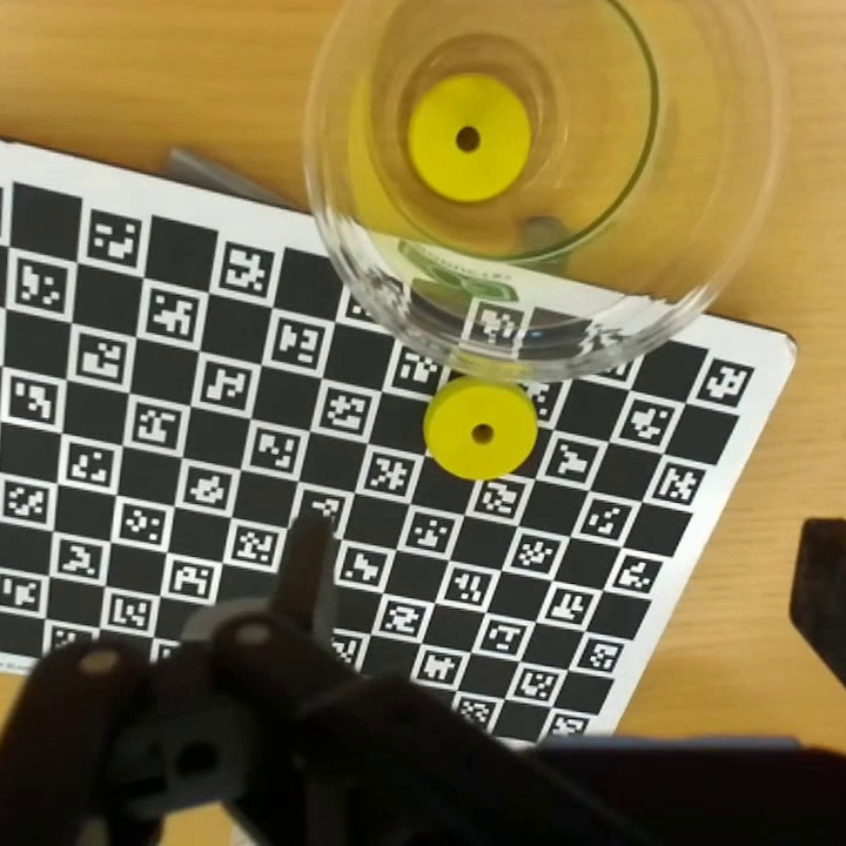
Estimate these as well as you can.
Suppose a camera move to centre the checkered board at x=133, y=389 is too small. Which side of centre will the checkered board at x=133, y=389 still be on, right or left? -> left
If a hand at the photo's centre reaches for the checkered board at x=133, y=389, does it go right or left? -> left
